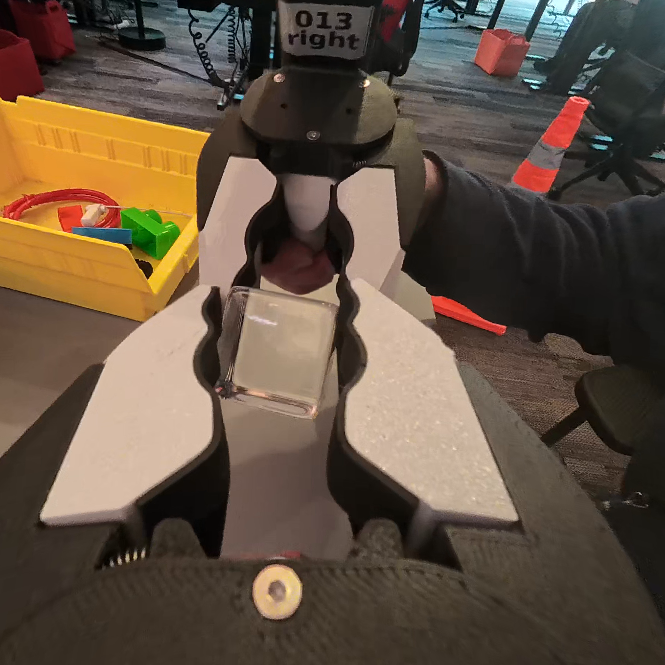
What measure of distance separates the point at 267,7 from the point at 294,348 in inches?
65.60

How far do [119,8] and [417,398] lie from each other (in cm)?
494.2

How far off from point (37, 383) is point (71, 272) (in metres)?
0.096

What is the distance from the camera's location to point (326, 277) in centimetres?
23.1

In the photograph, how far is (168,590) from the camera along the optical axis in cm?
4.8

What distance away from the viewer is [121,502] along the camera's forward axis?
6.0cm

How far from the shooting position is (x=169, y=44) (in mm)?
3099

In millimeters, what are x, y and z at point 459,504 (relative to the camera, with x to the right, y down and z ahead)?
(19, 27, 67)

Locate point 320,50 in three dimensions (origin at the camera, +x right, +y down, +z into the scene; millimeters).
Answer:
(-7, -132, 179)

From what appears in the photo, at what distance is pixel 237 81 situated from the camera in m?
2.560

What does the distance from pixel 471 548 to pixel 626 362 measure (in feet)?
1.234

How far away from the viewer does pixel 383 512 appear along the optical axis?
0.228 feet

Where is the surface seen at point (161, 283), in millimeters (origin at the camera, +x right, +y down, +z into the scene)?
(-150, -44, 323)

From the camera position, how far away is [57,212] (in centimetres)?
39.4

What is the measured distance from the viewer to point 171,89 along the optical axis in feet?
8.128

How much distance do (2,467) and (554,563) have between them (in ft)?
0.289

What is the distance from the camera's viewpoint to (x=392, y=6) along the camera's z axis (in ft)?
6.152
